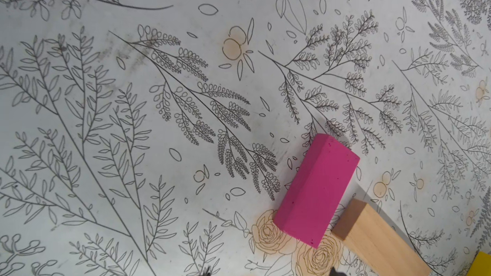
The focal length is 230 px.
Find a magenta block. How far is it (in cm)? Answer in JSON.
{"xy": [317, 191], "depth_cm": 13.9}
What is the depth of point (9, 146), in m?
0.099
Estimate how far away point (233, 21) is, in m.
0.126
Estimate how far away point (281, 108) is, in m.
0.141
